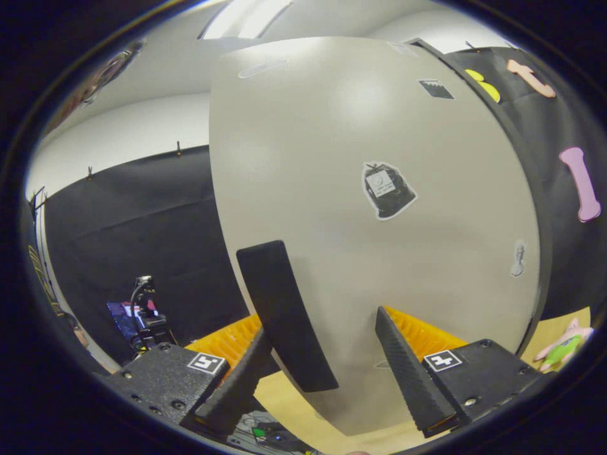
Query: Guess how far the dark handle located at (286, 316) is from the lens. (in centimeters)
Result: 12.0 centimeters
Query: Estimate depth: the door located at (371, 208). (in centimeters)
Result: 14.3 centimeters
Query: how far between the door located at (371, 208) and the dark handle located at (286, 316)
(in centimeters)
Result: 10.5 centimeters
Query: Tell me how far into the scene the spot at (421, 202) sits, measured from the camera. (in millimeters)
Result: 133 millimeters
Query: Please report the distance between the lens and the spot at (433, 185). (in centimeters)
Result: 13.1 centimeters
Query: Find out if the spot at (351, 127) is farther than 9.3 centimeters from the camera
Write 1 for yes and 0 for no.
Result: 1
